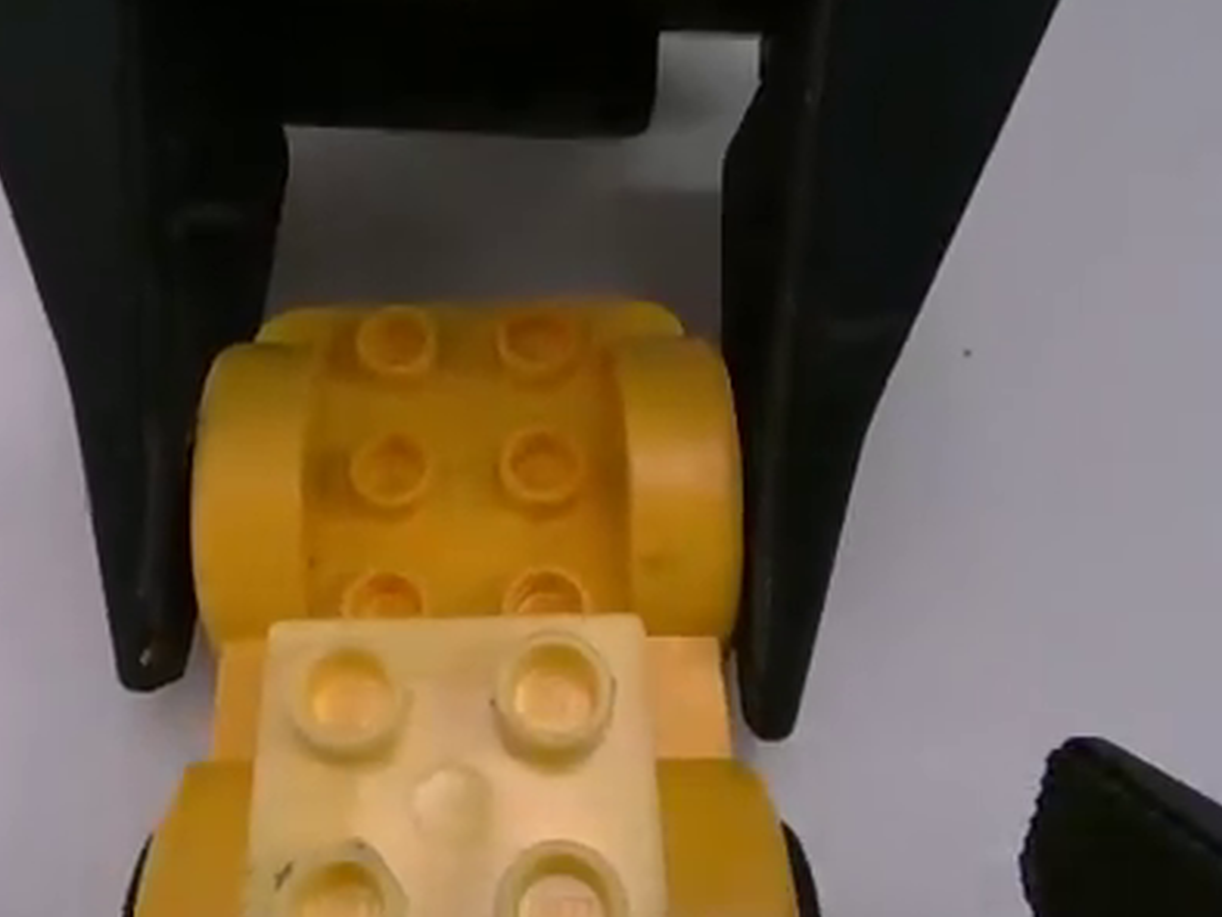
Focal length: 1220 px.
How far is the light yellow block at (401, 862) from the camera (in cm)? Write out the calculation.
True size ≈ 3.3 cm
Opposite edges: (250, 862), (663, 862)
Size in pixels = 663 - 250 = 413 px
Distance from the camera = focal length * true size / size in pixels = 1220 * 3.3 / 413 = 9.7 cm
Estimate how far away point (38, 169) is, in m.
0.114
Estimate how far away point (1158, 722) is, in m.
0.137
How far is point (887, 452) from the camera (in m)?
0.156
